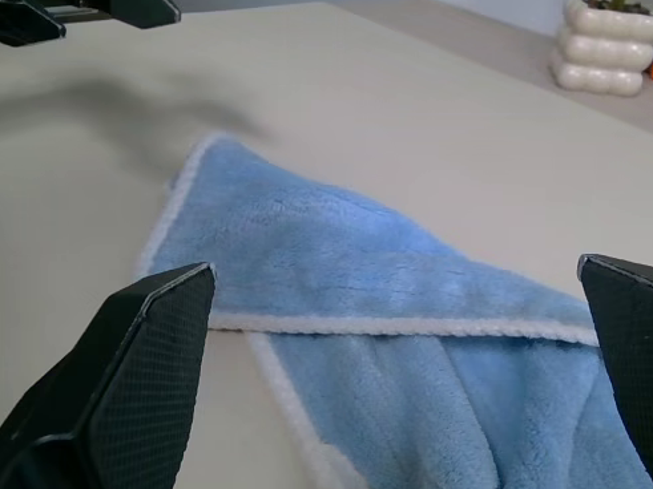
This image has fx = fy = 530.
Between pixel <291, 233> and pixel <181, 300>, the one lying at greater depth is pixel <291, 233>.
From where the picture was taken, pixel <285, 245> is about 0.274 metres away.
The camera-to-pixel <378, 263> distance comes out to 0.248 metres.
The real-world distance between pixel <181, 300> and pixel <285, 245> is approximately 0.189 metres.
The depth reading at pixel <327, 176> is 0.358 metres.
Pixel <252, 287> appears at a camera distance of 0.249 metres.
